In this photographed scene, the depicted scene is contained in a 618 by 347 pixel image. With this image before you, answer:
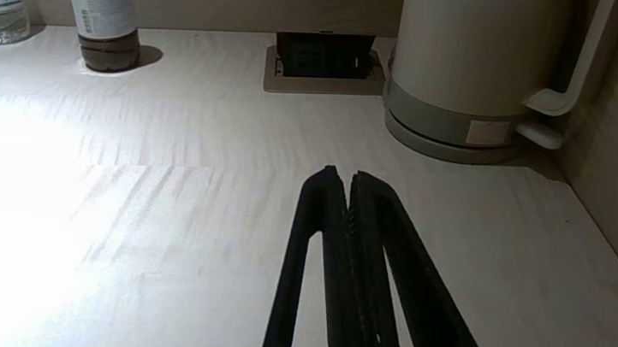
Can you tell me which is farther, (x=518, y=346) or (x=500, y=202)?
(x=500, y=202)

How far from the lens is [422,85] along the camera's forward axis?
48.7 cm

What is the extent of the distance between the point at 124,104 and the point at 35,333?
29.4 cm

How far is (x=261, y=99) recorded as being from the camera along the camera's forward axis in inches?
23.16

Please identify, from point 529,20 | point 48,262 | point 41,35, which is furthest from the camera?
point 41,35

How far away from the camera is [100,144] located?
1.650 ft

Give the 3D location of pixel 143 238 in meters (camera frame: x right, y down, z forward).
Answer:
(-0.121, 0.048, 0.400)

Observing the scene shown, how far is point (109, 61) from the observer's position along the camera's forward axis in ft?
2.034

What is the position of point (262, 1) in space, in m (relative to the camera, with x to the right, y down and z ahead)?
(-0.060, -0.219, 0.724)

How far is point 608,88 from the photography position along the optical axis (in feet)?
1.401

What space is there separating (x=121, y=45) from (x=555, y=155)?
46.1 cm

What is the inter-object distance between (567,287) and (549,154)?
6.72 inches

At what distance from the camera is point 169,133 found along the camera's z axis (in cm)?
52.3

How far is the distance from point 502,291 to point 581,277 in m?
0.064

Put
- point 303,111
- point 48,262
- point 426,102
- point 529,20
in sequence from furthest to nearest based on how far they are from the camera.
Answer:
point 303,111 → point 426,102 → point 529,20 → point 48,262

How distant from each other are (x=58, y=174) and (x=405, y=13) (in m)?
0.331

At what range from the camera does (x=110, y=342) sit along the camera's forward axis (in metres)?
0.323

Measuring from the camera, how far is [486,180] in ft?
1.586

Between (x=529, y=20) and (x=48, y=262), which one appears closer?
(x=48, y=262)

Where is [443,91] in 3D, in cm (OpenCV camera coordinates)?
(11.4, -6.9, 47.6)

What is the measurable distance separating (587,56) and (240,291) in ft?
0.998

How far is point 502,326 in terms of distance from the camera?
0.349m

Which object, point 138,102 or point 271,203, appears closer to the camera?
point 271,203
